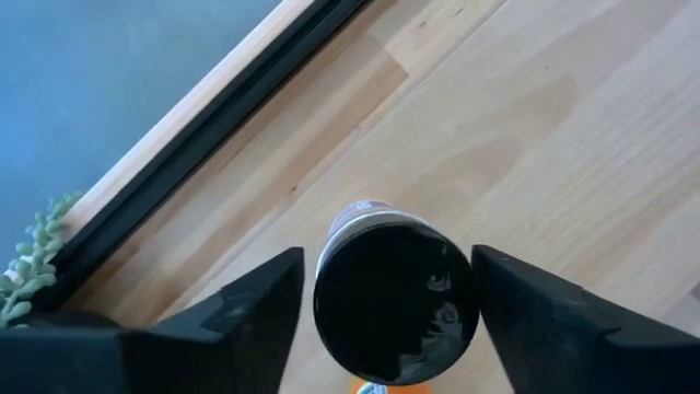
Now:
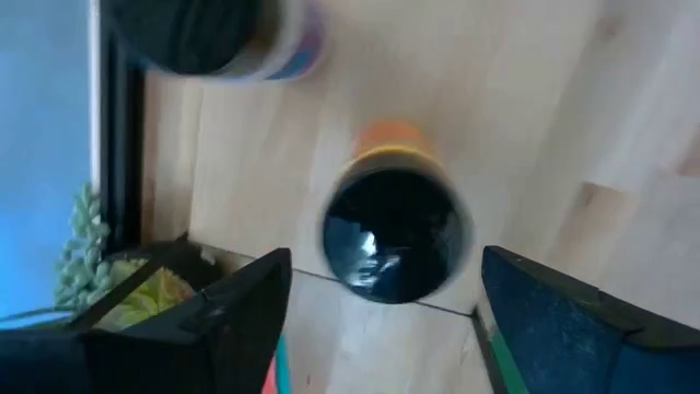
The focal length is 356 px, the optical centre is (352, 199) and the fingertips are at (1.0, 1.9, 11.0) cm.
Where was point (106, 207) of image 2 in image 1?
[70, 250]
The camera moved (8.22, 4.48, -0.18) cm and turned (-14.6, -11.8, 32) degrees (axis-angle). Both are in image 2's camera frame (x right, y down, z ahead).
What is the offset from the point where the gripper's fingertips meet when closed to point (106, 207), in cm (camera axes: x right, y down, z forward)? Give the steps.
In image 1: (70, 250)
Lens distortion: small
Without the rotation = (70, 250) rotated by (14.6, 11.8, -32) degrees = (215, 264)
Parallax in x = 215 - 106 = 109 px
Pixels from centre = 215 - 352 = -137 px
Depth = (focal length * move right - pixels from centre * move ahead) / parallax = (356 * 8.22 - (-137) * (-0.18)) / 109 = (2926.32 - 24.66) / 109 = 2901.66 / 109 = 26.6 cm
Right of the camera ~ -18.6 cm
Down from the camera ~ 0.6 cm
Offset = (right, down, depth) - fingertips = (-18.6, 0.6, 26.6) - (1.0, 1.9, 11.0) = (-19.6, -1.3, 15.6) cm
Is that point where the fingertips would close? no
